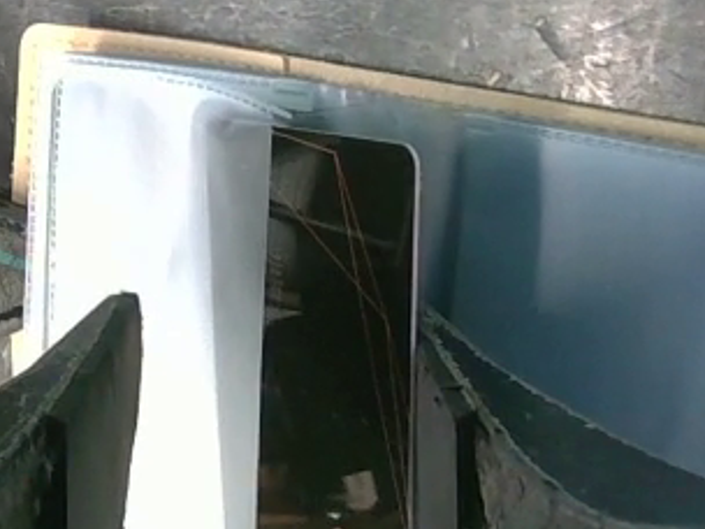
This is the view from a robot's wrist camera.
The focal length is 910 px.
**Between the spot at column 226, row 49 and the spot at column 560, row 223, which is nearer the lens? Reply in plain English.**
Checking the spot at column 560, row 223 against the spot at column 226, row 49, the one with less depth is the spot at column 560, row 223.

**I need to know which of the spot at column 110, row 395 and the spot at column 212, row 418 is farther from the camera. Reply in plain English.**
Given the spot at column 110, row 395 and the spot at column 212, row 418, the farther one from the lens is the spot at column 212, row 418.

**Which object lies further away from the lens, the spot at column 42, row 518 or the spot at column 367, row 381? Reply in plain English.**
Of the spot at column 42, row 518 and the spot at column 367, row 381, the more distant from the viewpoint is the spot at column 367, row 381.

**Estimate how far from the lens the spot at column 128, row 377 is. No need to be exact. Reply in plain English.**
Seen from the camera, the spot at column 128, row 377 lies at a depth of 136 millimeters.

